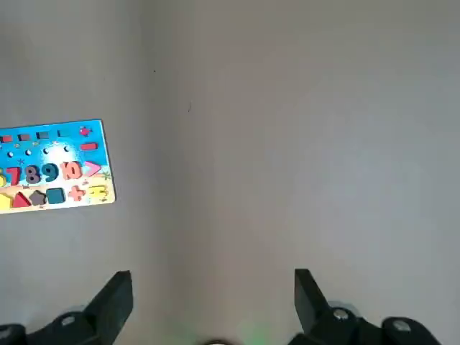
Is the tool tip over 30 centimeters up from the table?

Yes

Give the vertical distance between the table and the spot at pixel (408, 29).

0.0 centimeters

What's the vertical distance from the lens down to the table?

58.1 centimeters

